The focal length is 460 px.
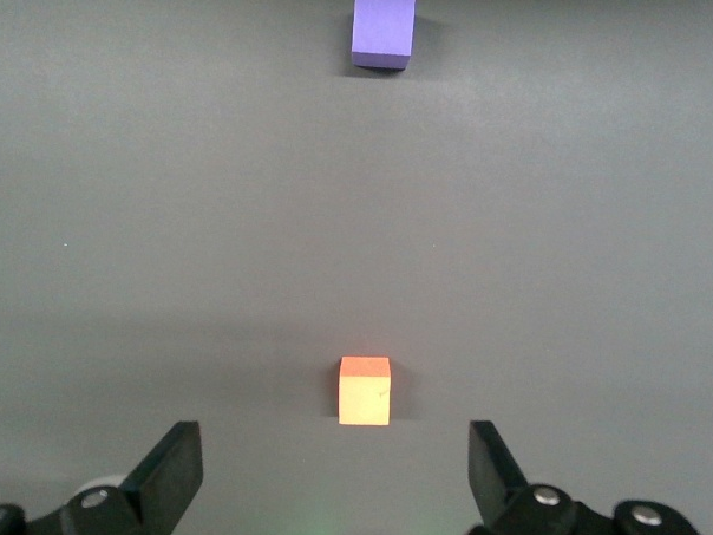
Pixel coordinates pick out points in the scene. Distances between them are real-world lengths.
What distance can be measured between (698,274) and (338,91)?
0.491 metres

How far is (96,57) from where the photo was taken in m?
0.533

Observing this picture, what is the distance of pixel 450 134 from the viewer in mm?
537

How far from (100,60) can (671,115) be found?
0.665m

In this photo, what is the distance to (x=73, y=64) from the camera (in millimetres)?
536

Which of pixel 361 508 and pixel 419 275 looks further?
pixel 361 508

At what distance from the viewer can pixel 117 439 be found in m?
0.622

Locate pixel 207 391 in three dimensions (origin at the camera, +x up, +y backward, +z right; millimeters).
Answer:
(-166, -605, -199)

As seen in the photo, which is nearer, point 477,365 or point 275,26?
point 275,26

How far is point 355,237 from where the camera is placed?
0.562 meters

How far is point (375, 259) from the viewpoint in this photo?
1.857 feet

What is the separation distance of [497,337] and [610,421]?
195mm

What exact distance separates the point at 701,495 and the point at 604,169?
1.533 ft

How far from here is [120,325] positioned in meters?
0.592

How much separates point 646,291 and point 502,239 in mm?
194

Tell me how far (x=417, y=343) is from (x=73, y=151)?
486mm

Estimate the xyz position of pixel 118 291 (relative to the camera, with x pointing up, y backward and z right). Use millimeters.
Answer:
(-31, -584, -306)

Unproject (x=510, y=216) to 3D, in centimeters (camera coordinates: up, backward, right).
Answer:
(6.1, -55.2, 18.6)

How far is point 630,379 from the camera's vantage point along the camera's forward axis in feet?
1.919

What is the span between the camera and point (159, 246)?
1.876ft

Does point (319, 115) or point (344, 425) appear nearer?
point (319, 115)
